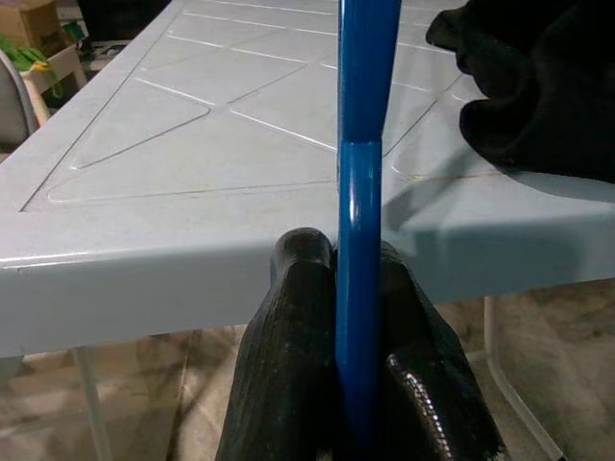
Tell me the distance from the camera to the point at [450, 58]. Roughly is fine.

~0.32 m

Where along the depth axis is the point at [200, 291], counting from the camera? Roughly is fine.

~0.13 m

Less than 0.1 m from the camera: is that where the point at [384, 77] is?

yes

